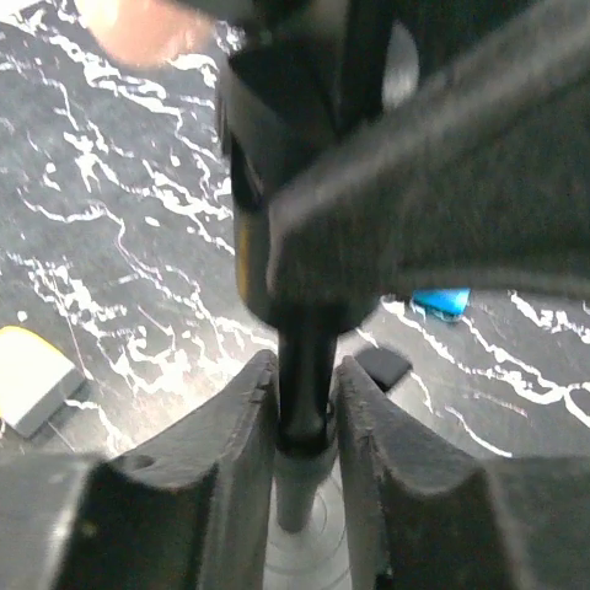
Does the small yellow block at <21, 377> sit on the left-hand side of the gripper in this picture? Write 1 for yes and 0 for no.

1

